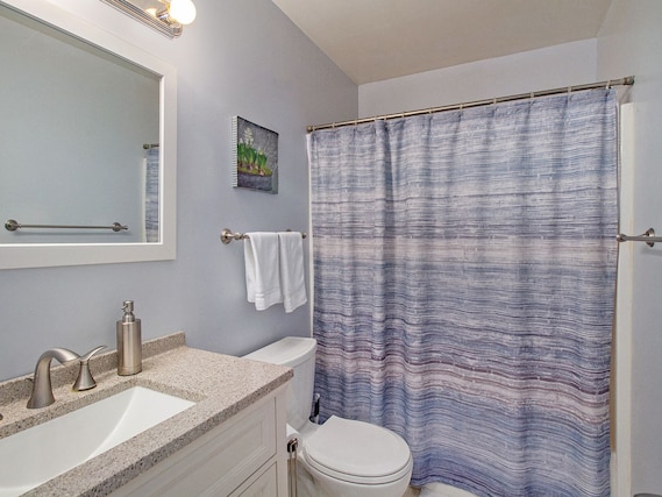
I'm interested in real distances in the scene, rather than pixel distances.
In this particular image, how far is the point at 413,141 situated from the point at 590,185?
31.8 inches

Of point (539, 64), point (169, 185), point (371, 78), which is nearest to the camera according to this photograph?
point (169, 185)

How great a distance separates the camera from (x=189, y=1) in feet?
3.59

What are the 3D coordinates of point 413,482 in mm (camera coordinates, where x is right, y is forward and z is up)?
(435, 1729, -1228)

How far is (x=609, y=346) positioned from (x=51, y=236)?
2036mm

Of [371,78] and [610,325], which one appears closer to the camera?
[610,325]

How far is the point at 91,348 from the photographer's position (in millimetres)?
984

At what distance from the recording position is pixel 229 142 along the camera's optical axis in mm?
1438

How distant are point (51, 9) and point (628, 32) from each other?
82.2 inches

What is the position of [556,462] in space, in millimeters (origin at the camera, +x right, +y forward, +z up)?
(1030, 1489, -976)

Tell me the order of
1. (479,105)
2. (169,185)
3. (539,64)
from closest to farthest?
1. (169,185)
2. (479,105)
3. (539,64)

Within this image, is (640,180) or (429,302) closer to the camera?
(640,180)

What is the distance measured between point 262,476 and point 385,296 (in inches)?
43.0

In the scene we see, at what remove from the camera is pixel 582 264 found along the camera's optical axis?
1.42 m

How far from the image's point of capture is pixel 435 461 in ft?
5.62

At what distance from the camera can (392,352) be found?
1.82 meters

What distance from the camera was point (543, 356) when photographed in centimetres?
150

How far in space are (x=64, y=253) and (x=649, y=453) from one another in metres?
1.99

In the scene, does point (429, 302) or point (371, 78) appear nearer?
point (429, 302)

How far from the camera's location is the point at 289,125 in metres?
1.85

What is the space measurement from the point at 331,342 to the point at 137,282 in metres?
1.16

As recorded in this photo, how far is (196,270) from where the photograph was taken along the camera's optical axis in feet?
4.25

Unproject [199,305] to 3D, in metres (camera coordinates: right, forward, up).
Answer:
(-0.51, 1.31, -0.22)
